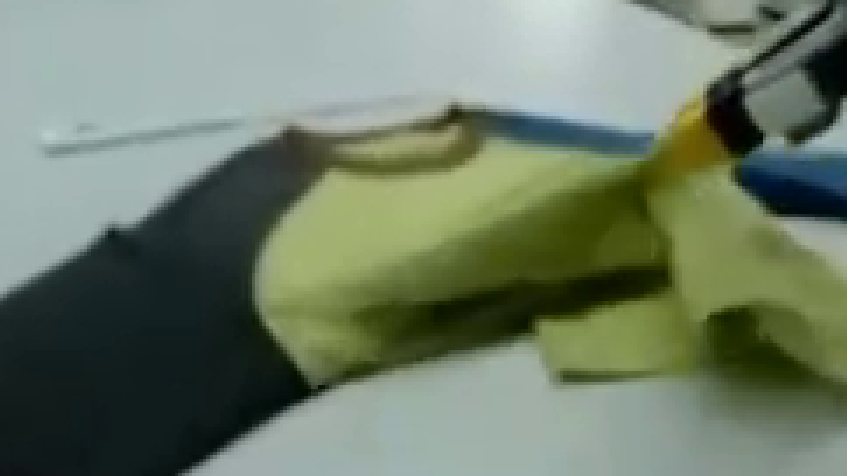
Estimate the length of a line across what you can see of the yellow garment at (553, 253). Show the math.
Real size ≈ 26.5 cm
Edges: (264, 250), (817, 257)
Size in pixels = √((817 − 264)² + (257 − 250)²) = 553 px
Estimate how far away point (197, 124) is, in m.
0.45
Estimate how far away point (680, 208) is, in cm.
33.9
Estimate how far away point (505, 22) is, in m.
0.75
